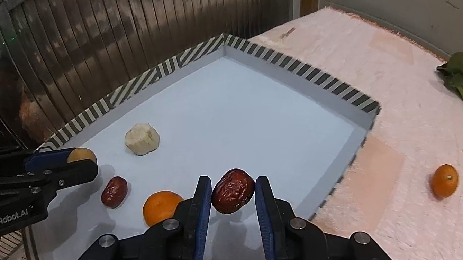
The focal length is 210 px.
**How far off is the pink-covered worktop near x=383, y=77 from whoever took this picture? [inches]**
The depth is 10.1 in.

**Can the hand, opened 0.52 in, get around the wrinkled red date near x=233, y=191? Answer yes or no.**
no

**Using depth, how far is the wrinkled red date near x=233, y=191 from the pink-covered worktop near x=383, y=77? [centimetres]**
My estimate is 29.5 cm.

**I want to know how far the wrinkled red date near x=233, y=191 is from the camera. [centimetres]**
I'd say 11.5 cm.

